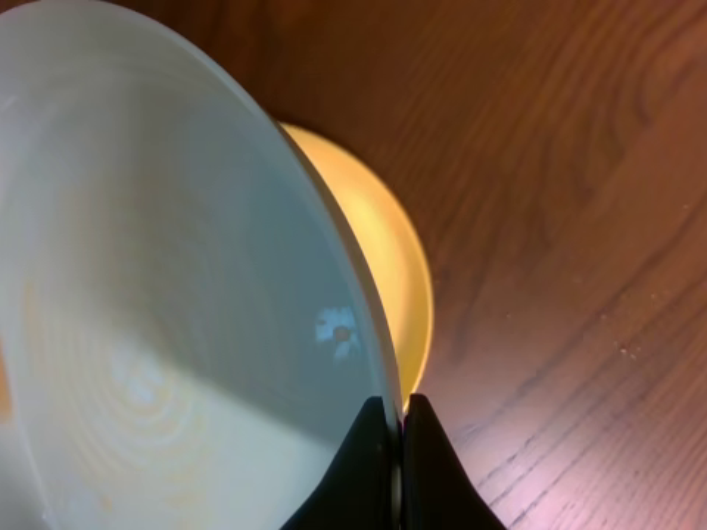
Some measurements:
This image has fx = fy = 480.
Compute the depth of the spot at 351,155 in camera coordinates.
A: 46.6 cm
B: 25.2 cm
=> B
distance camera the spot at 688,329
A: 63.5 cm
B: 39.8 cm
C: 15.6 cm
D: 24.9 cm
=> D
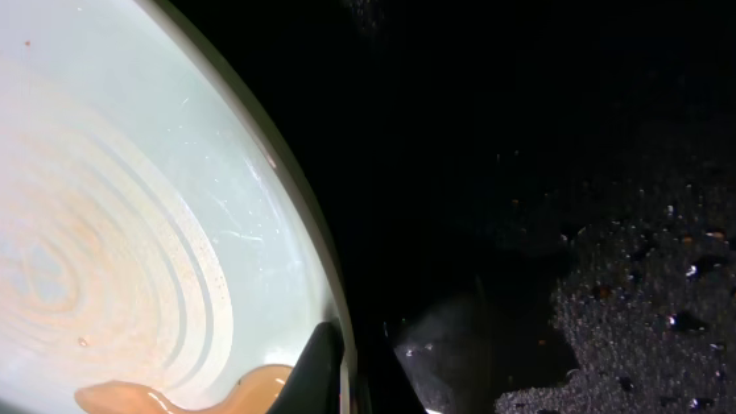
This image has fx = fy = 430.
Compute the depth of the spot at 441,367 in camera coordinates.
A: 20.2 cm
B: 14.3 cm
C: 10.2 cm
D: 7.2 cm
=> C
distance camera the spot at 612,132
A: 12.2 cm
B: 7.0 cm
=> B
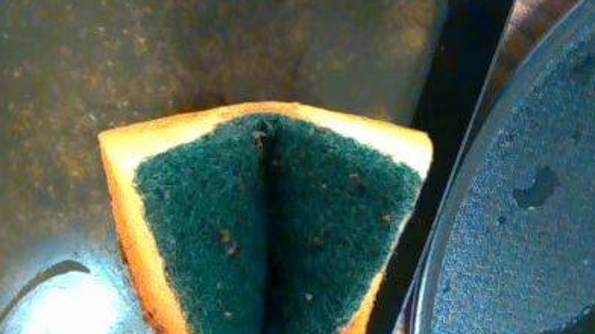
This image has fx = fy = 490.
Compute the depth of the spot at 463,87 in camera coordinates.
A: 11.9 cm
B: 19.7 cm
C: 7.2 cm
=> B
distance camera the spot at 14,35
A: 4.4 cm
B: 36.0 cm
C: 8.9 cm
D: 17.9 cm
=> D
